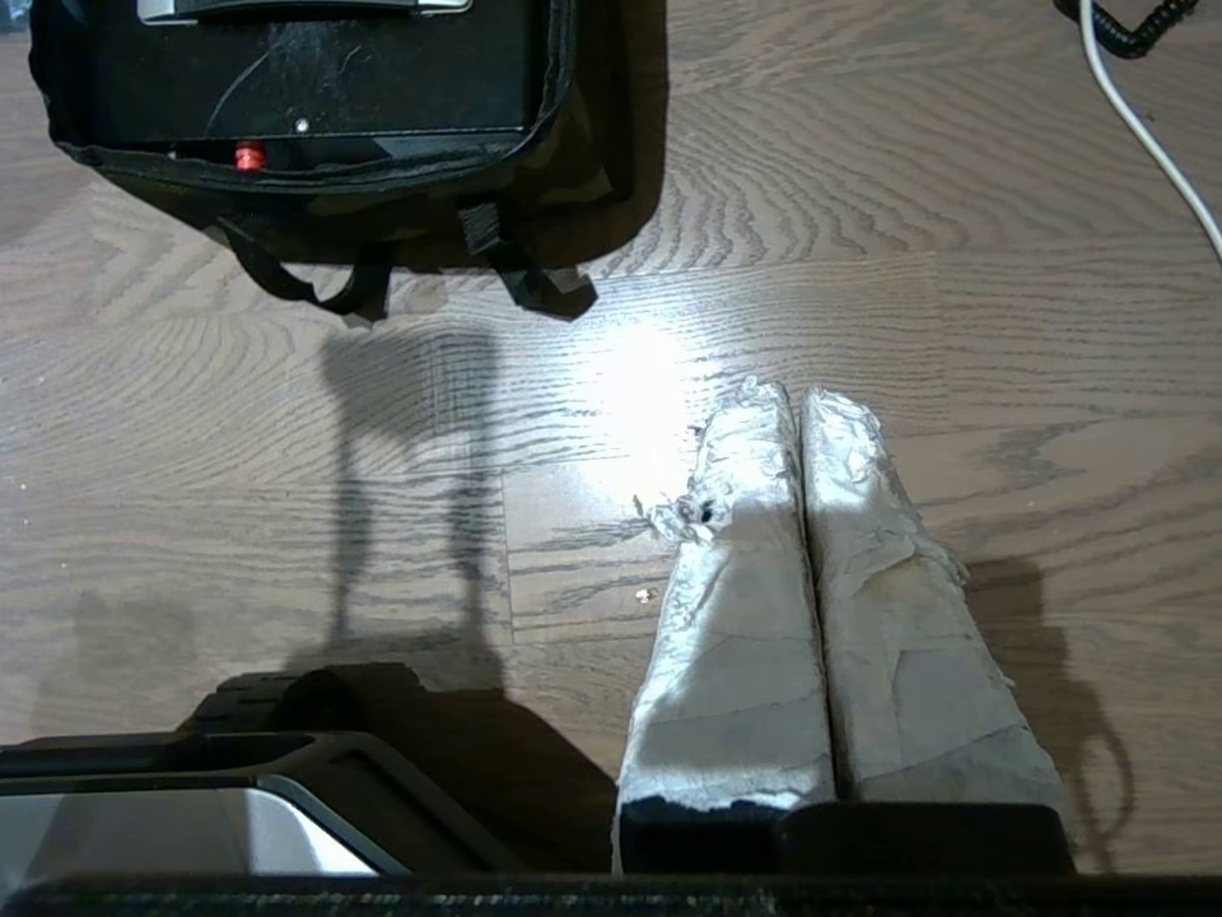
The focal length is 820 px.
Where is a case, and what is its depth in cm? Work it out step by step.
Location: (301, 78)
Opposite edges: (74, 160), (665, 160)
Apparent size = 665 − 74 = 591 px
True size ≈ 36.0 cm
Depth = focal length × true size / apparent size = 820 × 36.0 / 591 = 49.9 cm
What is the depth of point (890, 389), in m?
0.59
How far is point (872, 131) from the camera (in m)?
0.59
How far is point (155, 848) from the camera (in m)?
0.35
